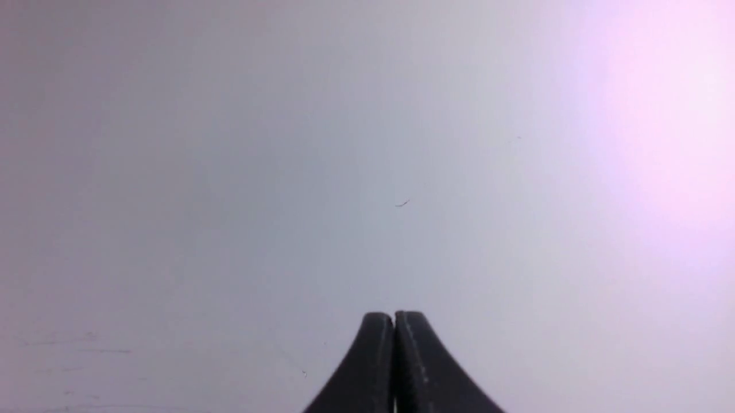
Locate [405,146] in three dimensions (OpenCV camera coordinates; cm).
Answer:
(1.7, -4.3, 32.0)

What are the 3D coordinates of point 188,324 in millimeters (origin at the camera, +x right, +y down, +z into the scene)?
(-109, 62, 300)

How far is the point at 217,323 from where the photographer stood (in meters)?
0.302

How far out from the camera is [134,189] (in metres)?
0.303

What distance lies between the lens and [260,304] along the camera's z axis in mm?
305

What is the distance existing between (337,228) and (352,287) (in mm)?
37

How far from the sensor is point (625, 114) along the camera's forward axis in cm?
33.6

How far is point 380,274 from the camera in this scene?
1.025 feet

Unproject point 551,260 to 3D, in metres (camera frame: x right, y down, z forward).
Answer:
(0.108, 0.028, 0.325)

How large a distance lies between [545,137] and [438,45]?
89 mm

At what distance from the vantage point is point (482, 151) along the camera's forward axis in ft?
1.067

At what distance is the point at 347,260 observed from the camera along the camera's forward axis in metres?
0.311

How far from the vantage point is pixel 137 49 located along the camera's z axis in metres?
0.309

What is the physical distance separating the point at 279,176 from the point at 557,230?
175 millimetres

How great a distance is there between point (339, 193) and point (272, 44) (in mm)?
99

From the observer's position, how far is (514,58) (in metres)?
0.332

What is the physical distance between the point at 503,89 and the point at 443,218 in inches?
3.58

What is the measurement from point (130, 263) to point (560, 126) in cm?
27.3
